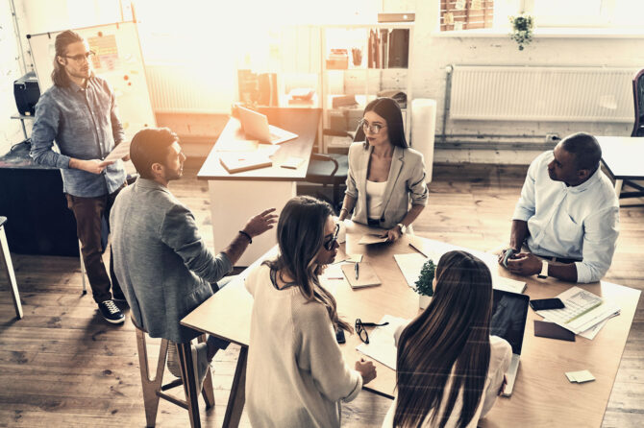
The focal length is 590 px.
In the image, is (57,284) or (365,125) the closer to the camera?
(365,125)

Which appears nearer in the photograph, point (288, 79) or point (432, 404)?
point (432, 404)

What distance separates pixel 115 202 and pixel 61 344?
158 cm

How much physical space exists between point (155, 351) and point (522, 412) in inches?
89.7

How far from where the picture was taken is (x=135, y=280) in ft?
7.94

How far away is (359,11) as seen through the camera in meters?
5.61

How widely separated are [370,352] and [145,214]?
103cm

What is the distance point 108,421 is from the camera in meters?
2.98

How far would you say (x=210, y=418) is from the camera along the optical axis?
3.00 metres

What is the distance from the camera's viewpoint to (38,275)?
426 centimetres

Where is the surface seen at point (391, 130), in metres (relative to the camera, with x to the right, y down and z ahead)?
(0.38, -0.45, 3.16)

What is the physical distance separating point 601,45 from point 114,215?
503 cm

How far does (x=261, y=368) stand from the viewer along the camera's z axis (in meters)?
1.80

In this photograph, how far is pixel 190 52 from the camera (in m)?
6.10

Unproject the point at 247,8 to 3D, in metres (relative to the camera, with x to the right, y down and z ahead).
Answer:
(-0.74, -2.05, 5.83)

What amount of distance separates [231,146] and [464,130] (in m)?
2.78

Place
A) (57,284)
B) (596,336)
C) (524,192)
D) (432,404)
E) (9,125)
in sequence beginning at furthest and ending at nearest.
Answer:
(9,125), (57,284), (524,192), (596,336), (432,404)

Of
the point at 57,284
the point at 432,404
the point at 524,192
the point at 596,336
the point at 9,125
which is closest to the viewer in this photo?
the point at 432,404

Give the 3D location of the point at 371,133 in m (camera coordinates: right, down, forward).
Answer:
(0.26, -0.43, 3.13)

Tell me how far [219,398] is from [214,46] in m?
3.96

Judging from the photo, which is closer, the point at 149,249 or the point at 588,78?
the point at 149,249

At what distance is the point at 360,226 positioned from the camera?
3139mm

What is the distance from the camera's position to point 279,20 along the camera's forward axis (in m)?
5.85
